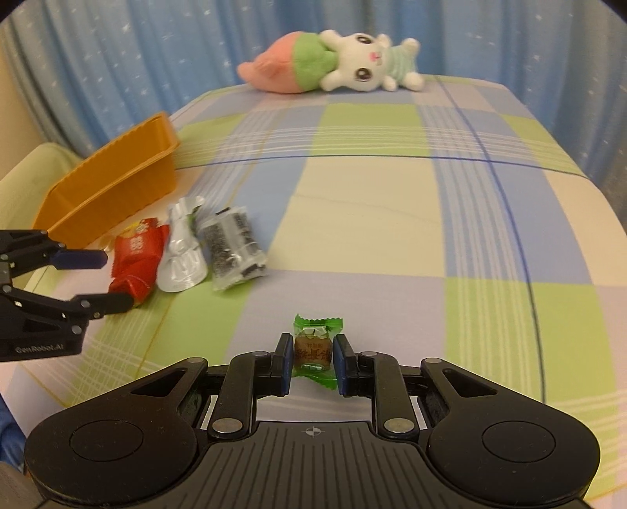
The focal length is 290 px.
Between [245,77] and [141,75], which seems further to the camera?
[141,75]

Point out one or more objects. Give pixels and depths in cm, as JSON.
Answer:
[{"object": "checked cloth", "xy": [372, 219], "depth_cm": 25.4}, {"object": "orange tray", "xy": [114, 183], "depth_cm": 26.9}, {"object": "green-wrapped candy", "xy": [313, 348], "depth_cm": 13.4}]

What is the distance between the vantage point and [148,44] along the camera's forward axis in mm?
602

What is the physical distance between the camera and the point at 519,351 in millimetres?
156

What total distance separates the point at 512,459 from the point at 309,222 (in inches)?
9.55

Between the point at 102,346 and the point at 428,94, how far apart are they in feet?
1.967

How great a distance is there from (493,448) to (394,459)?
0.071 ft

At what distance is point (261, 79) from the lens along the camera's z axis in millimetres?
491

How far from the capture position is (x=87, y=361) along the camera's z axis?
20.5 centimetres

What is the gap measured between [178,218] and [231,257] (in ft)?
0.302

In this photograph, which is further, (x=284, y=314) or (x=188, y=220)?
(x=188, y=220)

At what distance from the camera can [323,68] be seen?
43.4 cm

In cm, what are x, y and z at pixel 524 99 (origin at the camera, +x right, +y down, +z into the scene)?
(59.3, -48.3, 55.1)

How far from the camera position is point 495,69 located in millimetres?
480

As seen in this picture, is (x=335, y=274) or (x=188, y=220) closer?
(x=335, y=274)

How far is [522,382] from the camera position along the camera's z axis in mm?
142

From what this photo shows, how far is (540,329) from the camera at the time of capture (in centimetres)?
16.0

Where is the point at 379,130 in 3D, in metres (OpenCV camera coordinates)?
(0.090, -0.189, 0.355)
